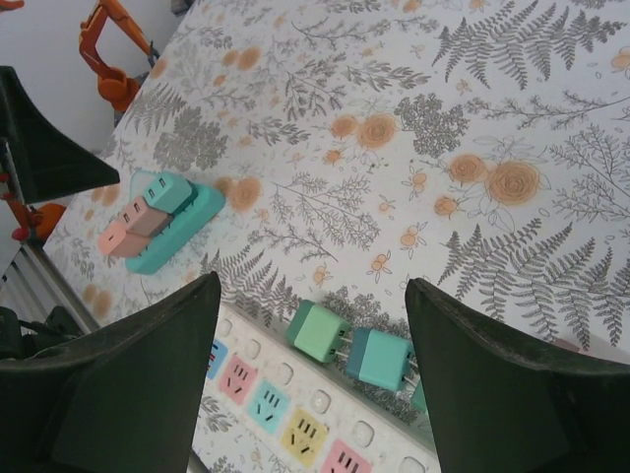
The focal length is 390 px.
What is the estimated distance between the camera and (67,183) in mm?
329

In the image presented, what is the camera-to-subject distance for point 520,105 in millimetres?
343

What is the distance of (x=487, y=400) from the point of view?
0.078 m

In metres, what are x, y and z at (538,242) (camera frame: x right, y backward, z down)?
(0.174, -0.301, 0.006)

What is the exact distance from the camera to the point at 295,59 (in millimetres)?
507

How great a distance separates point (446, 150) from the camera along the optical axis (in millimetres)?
364

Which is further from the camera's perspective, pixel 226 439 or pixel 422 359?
pixel 226 439

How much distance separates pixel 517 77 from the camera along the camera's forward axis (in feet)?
1.157

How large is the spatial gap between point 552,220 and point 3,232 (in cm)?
83.3

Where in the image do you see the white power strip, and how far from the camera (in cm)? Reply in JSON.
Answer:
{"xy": [280, 399], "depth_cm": 33.0}

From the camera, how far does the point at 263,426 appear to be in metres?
0.330

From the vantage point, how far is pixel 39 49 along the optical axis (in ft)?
2.027

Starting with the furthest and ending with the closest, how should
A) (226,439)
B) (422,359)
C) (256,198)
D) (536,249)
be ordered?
1. (256,198)
2. (226,439)
3. (536,249)
4. (422,359)

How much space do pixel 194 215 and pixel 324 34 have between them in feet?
0.929

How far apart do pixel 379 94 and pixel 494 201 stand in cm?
17.8

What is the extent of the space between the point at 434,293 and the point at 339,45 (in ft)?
1.428

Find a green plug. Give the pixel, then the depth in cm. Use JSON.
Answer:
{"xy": [316, 332], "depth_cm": 33.8}

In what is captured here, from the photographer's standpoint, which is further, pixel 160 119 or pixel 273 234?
pixel 160 119

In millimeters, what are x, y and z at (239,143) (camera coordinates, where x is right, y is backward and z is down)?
(-101, -507, -120)
